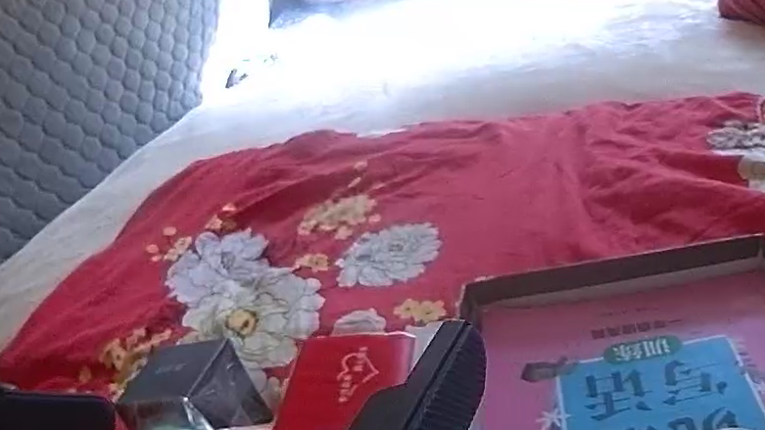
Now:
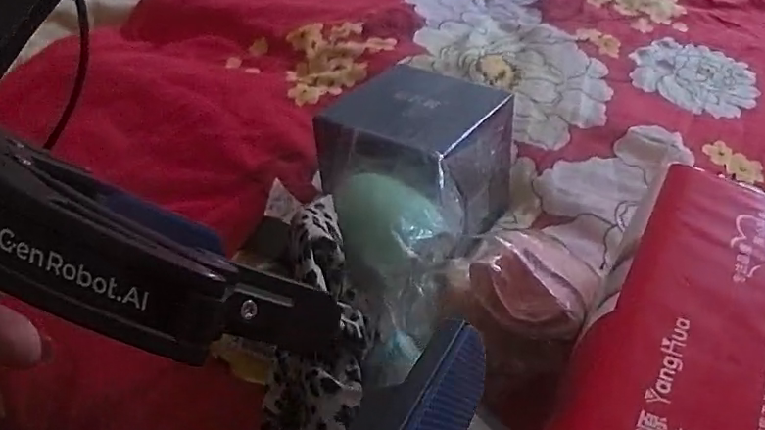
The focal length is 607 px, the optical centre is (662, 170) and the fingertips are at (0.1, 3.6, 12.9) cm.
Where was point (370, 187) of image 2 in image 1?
out of view
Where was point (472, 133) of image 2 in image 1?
[205, 375]
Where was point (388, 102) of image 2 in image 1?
[153, 377]
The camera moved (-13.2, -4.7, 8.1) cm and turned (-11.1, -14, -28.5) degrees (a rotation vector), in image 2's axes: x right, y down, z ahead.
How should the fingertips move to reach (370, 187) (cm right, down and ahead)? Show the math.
Same point in image 1: out of view, so can't triangulate
Depth ≈ 22.2 cm
Right of the camera ≈ -11.6 cm
Down from the camera ≈ 0.7 cm
Offset = (right, down, depth) - fingertips = (-11.6, 0.7, 22.2) - (0.1, 3.6, 12.9) = (-11.7, -2.9, 9.3) cm
Would closing now pinch that exact spot? no
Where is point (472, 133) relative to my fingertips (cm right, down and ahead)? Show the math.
Same point in image 1: (205, 375)
Lens distortion: too large to triangulate
Depth ≈ 26.2 cm
Right of the camera ≈ -8.5 cm
Down from the camera ≈ -1.7 cm
Offset = (right, down, depth) - fingertips = (-8.5, -1.7, 26.2) - (0.1, 3.6, 12.9) = (-8.6, -5.3, 13.3) cm
Would closing now pinch that exact spot? no
